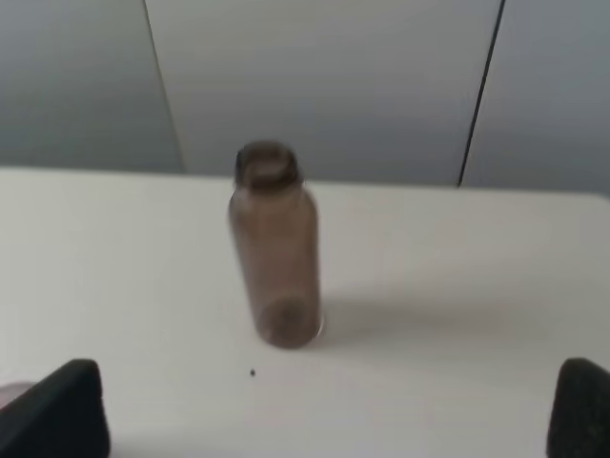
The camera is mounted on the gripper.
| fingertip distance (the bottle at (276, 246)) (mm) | 286 |
